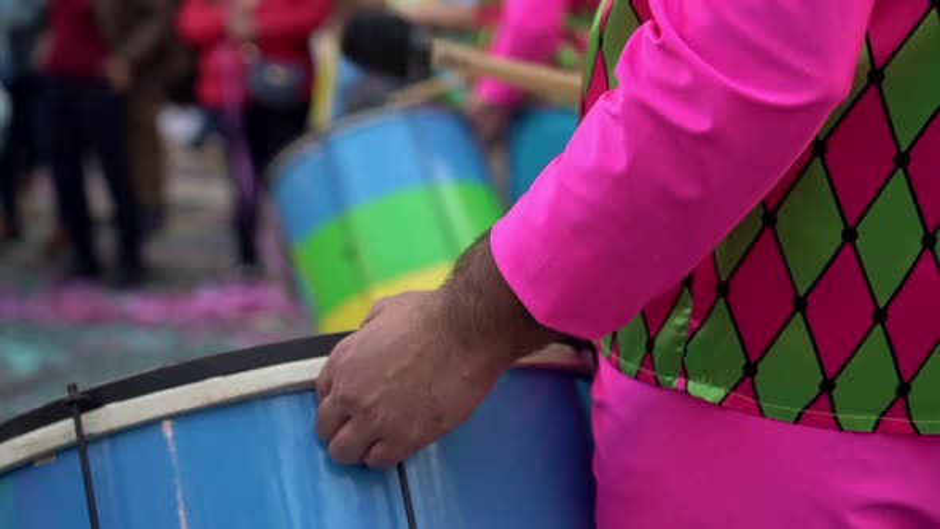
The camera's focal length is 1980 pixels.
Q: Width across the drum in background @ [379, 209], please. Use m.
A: 0.49m
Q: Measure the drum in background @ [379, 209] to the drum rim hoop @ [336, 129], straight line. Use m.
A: 0.22m
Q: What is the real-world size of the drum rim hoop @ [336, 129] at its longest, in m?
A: 0.42m
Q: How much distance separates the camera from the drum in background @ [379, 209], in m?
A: 4.20m
